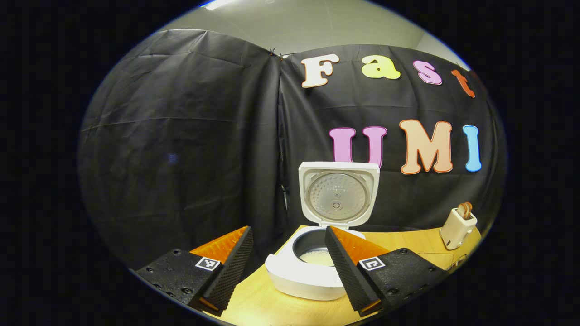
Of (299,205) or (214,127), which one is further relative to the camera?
(299,205)

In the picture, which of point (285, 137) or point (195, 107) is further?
point (285, 137)

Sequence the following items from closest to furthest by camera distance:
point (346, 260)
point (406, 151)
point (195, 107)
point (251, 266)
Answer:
point (346, 260) < point (195, 107) < point (406, 151) < point (251, 266)

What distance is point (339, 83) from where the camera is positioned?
2.201ft

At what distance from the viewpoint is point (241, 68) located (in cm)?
57.1

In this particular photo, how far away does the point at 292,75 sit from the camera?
2.622ft

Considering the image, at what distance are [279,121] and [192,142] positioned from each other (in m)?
0.490

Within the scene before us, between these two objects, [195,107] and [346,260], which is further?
[195,107]

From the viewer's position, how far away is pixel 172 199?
395 millimetres

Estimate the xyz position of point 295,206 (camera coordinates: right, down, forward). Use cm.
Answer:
(3.4, 26.1, 78.9)

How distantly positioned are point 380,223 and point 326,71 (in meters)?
1.062

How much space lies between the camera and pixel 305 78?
30.35 inches

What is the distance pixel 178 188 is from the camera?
16.49 inches

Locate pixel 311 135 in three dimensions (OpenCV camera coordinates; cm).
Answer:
(12.3, -19.4, 77.6)

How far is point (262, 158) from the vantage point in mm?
730

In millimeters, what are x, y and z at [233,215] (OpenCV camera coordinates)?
(-269, 266, 617)

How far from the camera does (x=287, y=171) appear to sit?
0.801 m

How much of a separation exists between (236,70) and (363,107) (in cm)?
69.1

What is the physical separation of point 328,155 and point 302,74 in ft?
2.084

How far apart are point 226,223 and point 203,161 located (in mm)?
338

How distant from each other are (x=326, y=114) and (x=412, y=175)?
59.0cm

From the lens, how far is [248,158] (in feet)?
2.276

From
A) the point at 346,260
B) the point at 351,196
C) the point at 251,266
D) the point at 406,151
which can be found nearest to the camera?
the point at 346,260
